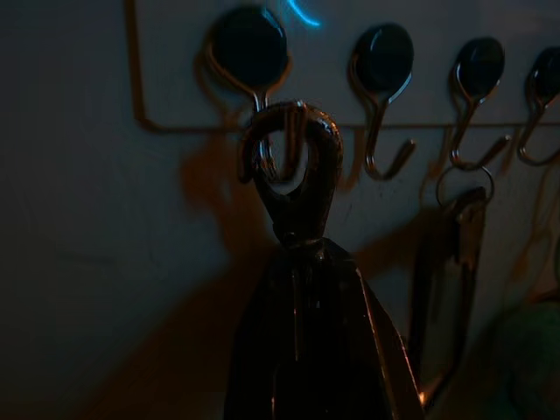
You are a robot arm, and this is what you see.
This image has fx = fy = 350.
1. please estimate depth for the spot at pixel (465, 72)
The camera sees the spot at pixel (465, 72) at a depth of 11.3 centimetres.
2. please estimate depth for the spot at pixel (542, 162)
The camera sees the spot at pixel (542, 162) at a depth of 15.9 centimetres.
3. please estimate depth for the spot at pixel (348, 95)
The camera sees the spot at pixel (348, 95) at a depth of 9.8 centimetres.
4. please estimate depth for the spot at pixel (37, 182)
The camera sees the spot at pixel (37, 182) at a depth of 7.1 centimetres.
5. please estimate depth for the spot at pixel (500, 52)
The camera sees the spot at pixel (500, 52) at a depth of 11.6 centimetres.
